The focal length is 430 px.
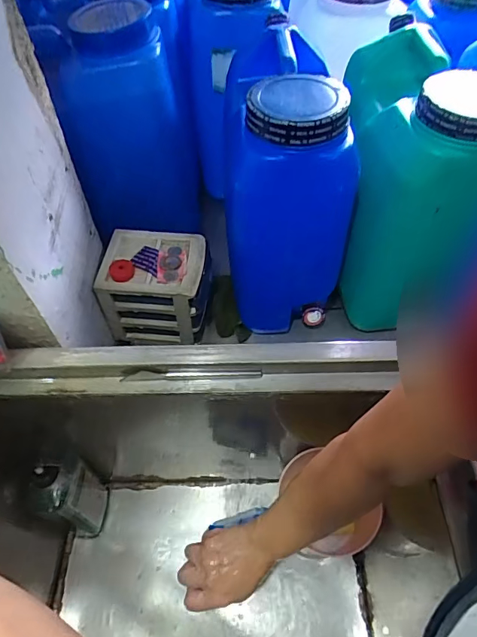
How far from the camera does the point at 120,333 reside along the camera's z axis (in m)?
0.777

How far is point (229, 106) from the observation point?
813mm

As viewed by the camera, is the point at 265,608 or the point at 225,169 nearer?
the point at 265,608

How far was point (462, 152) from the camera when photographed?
494mm

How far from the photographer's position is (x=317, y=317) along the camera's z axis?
0.769 metres

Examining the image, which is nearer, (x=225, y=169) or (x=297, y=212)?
(x=297, y=212)

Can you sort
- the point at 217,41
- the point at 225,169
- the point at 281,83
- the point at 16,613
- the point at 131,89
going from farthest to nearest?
the point at 225,169, the point at 217,41, the point at 131,89, the point at 281,83, the point at 16,613

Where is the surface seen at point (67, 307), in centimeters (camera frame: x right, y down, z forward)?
(-23.0, -1.5, 57.9)

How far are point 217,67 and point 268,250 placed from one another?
1.236ft

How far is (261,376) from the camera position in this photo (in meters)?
0.513

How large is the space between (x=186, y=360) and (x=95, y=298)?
0.272 meters

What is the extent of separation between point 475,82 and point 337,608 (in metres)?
0.787

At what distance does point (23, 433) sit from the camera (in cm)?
58.1

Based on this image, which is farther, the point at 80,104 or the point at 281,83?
the point at 80,104

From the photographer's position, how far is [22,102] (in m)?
0.470

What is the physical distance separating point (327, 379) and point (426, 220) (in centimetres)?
24.1

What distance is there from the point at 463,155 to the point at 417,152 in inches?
1.93

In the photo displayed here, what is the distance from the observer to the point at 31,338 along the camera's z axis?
52.9cm

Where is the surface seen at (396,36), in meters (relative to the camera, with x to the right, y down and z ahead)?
(0.228, -0.405, 0.620)

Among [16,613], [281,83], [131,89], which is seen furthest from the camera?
[131,89]

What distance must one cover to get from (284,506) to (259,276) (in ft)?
1.126

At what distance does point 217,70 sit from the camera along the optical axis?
0.766m

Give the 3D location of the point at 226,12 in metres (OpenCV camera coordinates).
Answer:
(-0.019, -0.502, 0.707)
